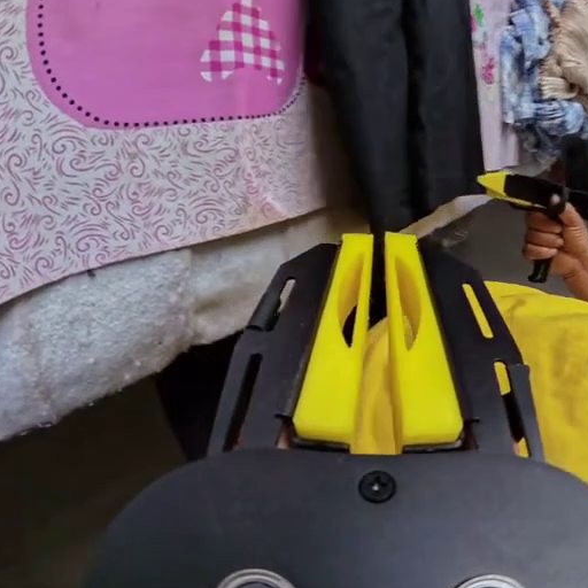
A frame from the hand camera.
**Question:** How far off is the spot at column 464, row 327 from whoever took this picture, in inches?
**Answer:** Roughly 3.1 in

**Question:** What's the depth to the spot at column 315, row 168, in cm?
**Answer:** Roughly 18.5 cm

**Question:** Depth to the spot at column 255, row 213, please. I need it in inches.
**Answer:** Roughly 6.3 in

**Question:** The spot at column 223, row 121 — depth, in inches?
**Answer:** Roughly 5.3 in

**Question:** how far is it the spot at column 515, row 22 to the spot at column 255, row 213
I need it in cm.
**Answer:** Roughly 60.5 cm

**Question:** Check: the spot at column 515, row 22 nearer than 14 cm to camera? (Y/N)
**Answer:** N

